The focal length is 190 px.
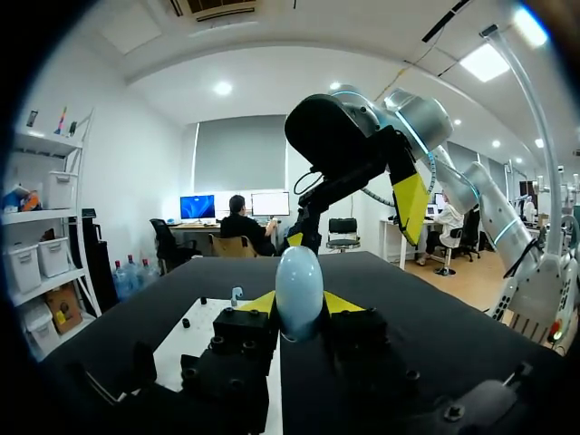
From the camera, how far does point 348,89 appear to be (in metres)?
0.27

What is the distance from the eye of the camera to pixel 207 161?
2.79 meters

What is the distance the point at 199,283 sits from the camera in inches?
15.77

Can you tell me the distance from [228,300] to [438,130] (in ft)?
1.58

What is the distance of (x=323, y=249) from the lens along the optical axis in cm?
280.9

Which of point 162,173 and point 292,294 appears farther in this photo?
point 162,173

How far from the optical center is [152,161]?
6.555 feet

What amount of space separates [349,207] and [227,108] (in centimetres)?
244.8

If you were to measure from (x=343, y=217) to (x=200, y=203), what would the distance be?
7.276 ft

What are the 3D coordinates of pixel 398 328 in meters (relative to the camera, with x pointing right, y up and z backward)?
(0.143, -0.155, -0.217)

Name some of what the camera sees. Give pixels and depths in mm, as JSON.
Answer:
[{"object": "case", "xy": [299, 288], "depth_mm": 92}]

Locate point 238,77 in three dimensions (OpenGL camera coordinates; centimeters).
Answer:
(-70.0, 166.6, -167.2)

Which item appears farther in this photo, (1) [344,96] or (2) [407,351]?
(1) [344,96]

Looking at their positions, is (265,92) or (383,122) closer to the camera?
(383,122)

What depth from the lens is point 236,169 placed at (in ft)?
9.25

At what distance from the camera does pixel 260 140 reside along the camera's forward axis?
2.81 meters

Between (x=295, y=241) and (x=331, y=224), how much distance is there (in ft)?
6.30

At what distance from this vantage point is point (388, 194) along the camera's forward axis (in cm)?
267.0
